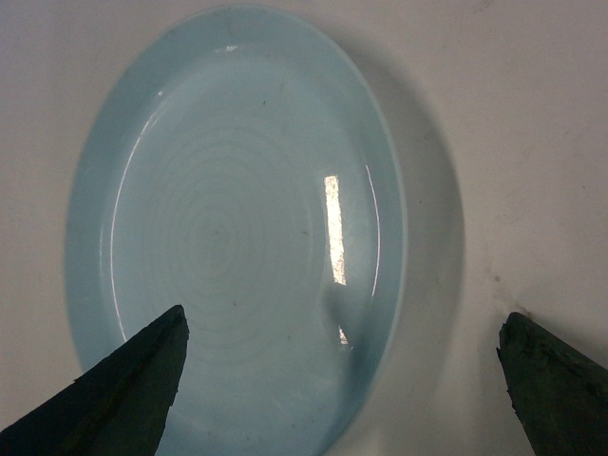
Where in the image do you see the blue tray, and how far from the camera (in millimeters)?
[237,229], 156 millimeters

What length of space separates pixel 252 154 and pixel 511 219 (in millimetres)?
96

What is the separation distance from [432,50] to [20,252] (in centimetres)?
28.2

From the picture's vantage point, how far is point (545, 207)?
0.332 feet

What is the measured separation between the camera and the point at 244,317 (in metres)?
0.153

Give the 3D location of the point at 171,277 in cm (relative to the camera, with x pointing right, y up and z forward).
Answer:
(-6.4, -1.9, 17.6)

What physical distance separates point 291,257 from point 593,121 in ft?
0.323

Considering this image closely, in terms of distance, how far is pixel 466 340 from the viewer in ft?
0.361

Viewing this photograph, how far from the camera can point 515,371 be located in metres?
0.091

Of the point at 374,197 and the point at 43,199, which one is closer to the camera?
the point at 374,197

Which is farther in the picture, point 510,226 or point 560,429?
point 510,226

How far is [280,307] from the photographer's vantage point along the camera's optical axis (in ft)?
0.469

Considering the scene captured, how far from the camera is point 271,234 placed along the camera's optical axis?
146mm

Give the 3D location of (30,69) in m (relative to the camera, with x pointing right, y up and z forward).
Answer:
(-0.189, 0.114, 0.258)

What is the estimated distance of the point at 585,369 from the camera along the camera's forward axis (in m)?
0.076

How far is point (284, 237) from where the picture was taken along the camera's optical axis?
0.469ft

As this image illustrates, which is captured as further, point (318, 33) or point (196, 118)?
point (196, 118)
